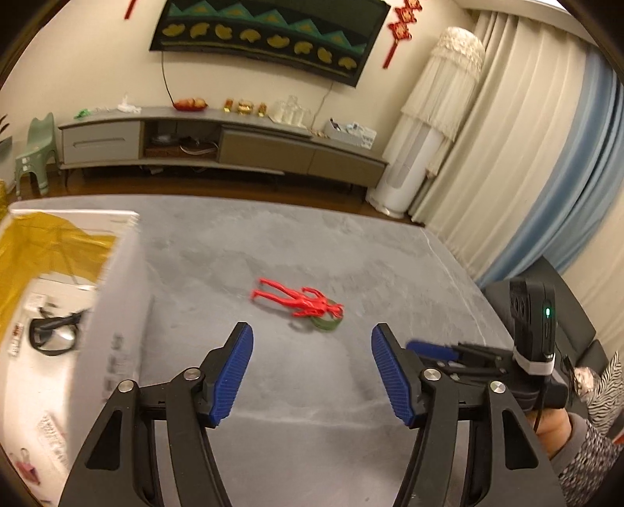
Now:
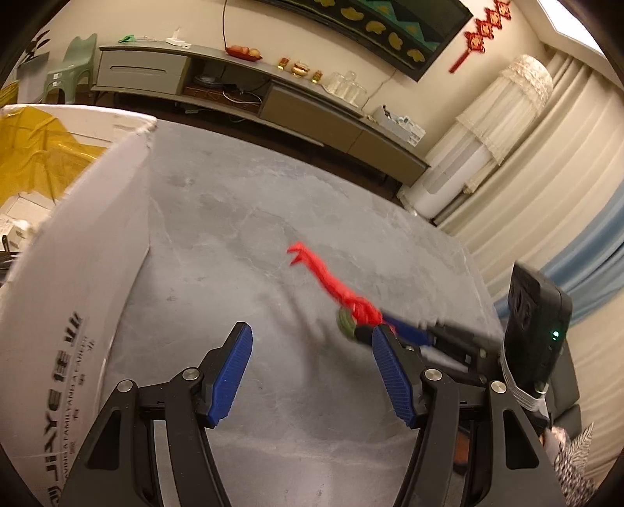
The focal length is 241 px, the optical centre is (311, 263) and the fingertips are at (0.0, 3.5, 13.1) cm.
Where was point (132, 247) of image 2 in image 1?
[141, 298]
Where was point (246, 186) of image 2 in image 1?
[213, 235]
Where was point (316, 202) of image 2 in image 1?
[271, 232]
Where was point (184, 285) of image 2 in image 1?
[182, 315]
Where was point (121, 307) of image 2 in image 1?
[140, 337]
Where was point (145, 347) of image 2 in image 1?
[163, 361]
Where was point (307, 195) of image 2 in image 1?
[263, 229]
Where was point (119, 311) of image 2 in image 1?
[140, 340]
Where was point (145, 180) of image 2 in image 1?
[141, 253]
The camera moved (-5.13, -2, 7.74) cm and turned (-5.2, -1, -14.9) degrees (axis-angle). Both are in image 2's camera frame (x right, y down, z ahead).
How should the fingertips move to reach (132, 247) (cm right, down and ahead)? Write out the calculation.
Same point in image 1: (141, 298)
Lens distortion: too large to triangulate
Depth by eye ≈ 13.3 cm
Right of the camera ≈ -12.5 cm
Down from the camera ≈ -1.1 cm
Offset = (right, down, depth) − fingertips = (-12.5, -1.1, 13.3) − (0.0, 3.5, 13.1) = (-12.5, -4.6, 0.2) cm
If I closed now, would that point be between the fingertips? no
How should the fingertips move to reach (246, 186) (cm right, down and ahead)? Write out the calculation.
Same point in image 1: (213, 235)
Lens distortion: too large to triangulate
Depth by eye ≈ 29.1 cm
Right of the camera ≈ -8.4 cm
Down from the camera ≈ -10.0 cm
Offset = (right, down, depth) − fingertips = (-8.4, -10.0, 29.1) − (0.0, 3.5, 13.1) = (-8.4, -13.5, 16.0) cm
If I closed now, would that point be between the fingertips? no
